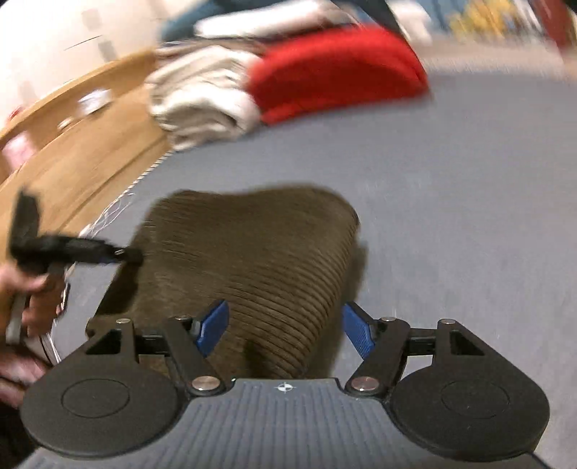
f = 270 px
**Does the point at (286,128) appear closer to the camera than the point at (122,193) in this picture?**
yes

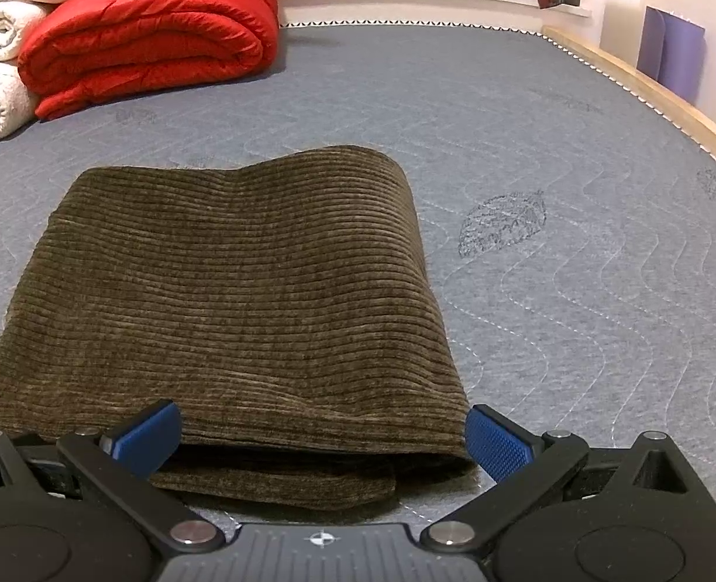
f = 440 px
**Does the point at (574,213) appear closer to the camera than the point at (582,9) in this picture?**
yes

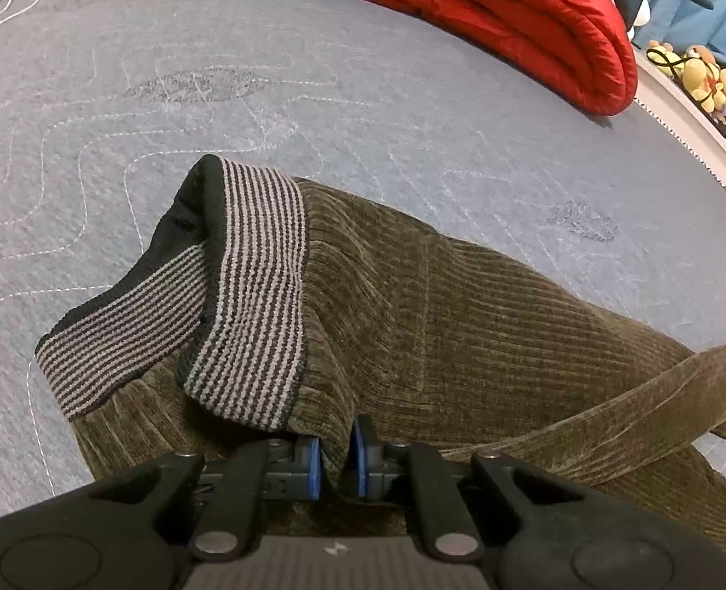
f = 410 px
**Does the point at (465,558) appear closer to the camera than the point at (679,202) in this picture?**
yes

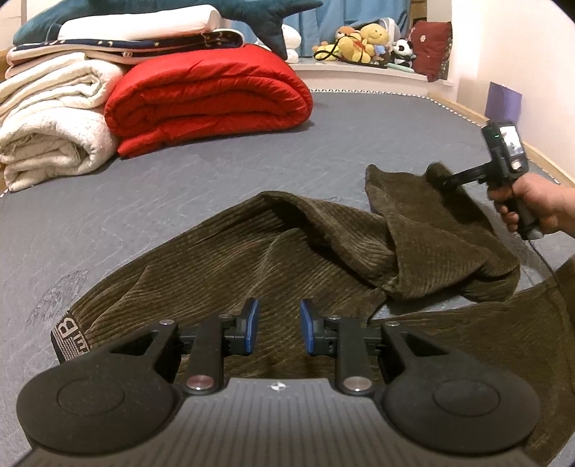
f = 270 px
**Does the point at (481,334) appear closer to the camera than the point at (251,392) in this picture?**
no

